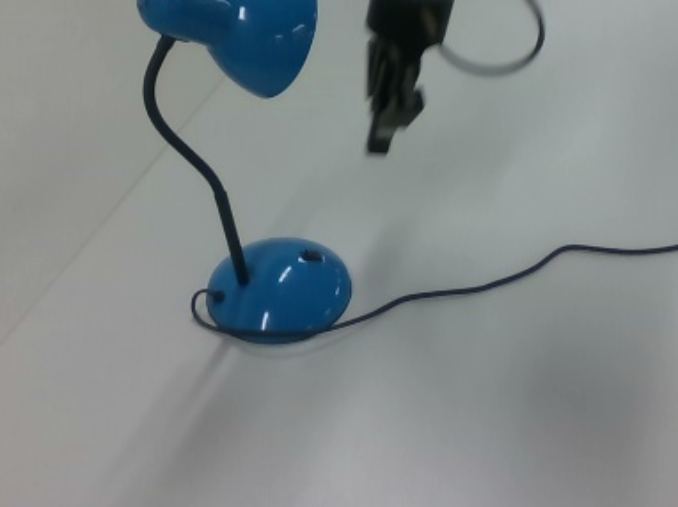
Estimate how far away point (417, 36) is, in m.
0.94
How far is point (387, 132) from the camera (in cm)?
102.2
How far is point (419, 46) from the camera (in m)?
0.95
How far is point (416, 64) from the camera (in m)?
0.96
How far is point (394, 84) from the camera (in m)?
0.97
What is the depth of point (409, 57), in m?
0.95
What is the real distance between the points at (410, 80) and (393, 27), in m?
0.05
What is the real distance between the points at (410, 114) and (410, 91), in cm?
2.6
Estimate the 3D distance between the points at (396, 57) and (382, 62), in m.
0.02
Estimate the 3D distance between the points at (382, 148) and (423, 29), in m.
0.14
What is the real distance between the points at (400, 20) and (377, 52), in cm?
6.6
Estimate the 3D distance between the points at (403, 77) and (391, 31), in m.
0.04
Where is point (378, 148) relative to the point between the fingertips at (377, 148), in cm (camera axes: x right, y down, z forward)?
0.1, 0.0, -1.7
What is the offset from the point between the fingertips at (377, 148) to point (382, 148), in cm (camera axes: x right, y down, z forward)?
0.5, 0.0, -1.7
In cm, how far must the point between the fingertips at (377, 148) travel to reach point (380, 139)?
2.4
